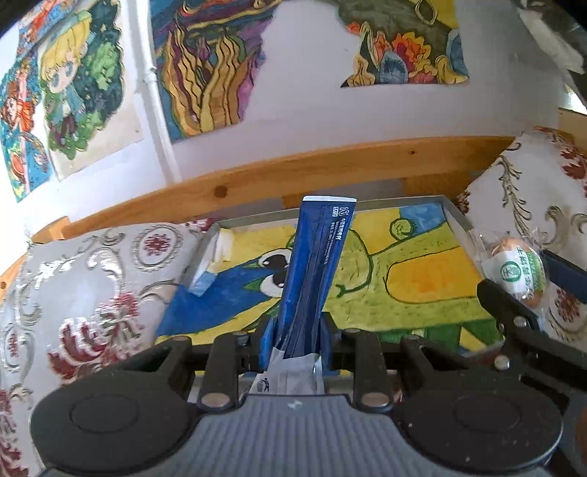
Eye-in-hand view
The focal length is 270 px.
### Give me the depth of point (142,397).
roughly 2.1 in

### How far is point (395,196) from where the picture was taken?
roughly 15.1 in

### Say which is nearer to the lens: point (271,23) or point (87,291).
point (87,291)

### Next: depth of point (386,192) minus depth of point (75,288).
roughly 4.9 in

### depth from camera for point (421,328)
roughly 9.3 in

